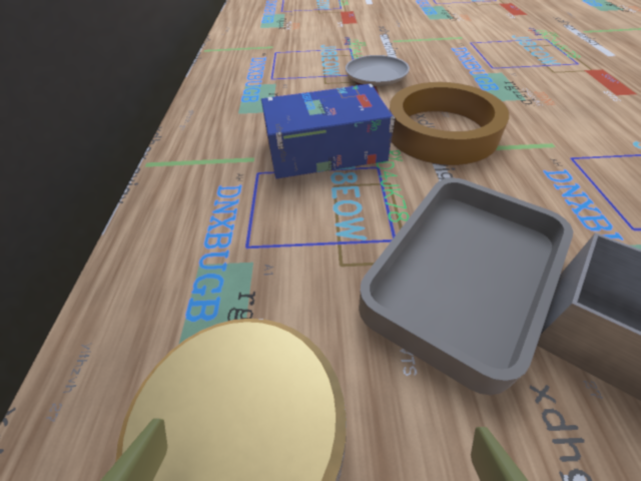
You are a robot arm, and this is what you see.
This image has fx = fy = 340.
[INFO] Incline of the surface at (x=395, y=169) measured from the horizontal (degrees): 0
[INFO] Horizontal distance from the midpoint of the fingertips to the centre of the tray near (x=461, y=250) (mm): 128
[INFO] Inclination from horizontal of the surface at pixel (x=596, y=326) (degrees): 90
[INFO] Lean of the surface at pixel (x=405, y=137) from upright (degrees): 0
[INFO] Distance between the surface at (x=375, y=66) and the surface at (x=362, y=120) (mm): 195
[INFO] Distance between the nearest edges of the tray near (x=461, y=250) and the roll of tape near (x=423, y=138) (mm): 42
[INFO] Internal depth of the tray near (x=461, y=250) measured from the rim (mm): 15
